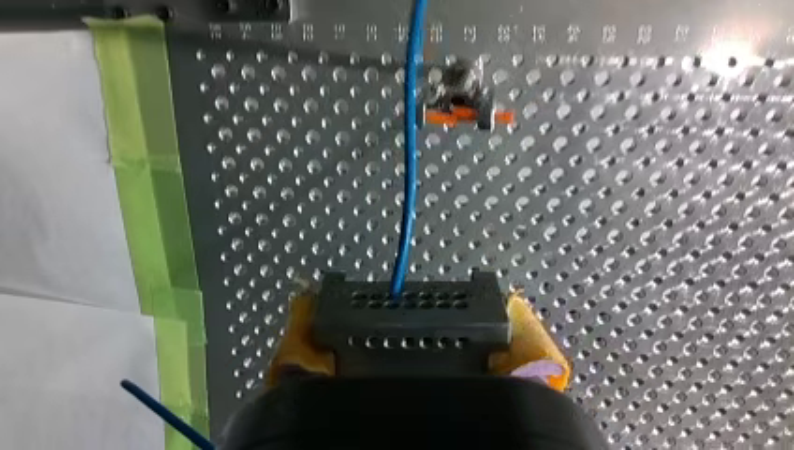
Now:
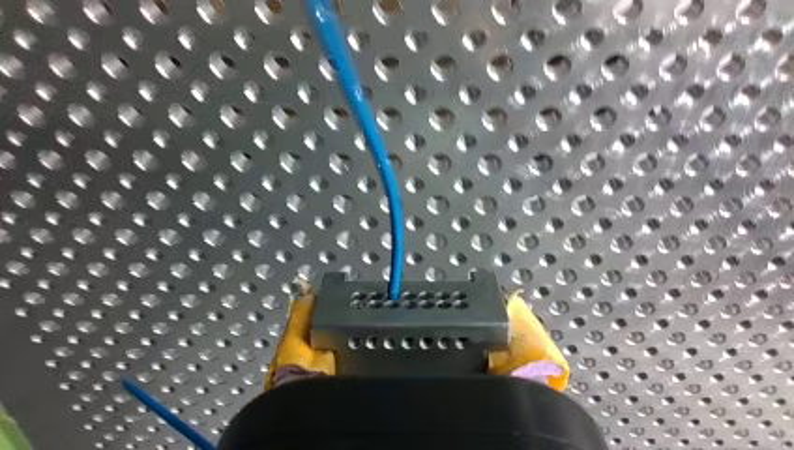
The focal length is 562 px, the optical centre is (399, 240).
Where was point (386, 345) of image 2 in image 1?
moved
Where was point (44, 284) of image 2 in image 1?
out of view
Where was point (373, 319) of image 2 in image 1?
moved
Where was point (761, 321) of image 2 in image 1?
out of view
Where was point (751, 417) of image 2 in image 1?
out of view
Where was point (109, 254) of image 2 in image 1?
out of view
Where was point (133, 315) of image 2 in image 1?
out of view
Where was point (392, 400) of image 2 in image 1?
on the gripper
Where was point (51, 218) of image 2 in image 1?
out of view
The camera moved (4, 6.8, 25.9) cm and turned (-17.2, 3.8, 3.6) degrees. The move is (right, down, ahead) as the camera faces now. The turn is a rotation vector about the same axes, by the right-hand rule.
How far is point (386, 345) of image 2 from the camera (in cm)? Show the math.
Same point in image 1: it moved, so can't triangulate
Depth by eye ≈ 12.6 cm
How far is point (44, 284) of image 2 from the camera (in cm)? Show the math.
Same point in image 1: out of view, so can't triangulate
Depth by eye ≈ 28.0 cm
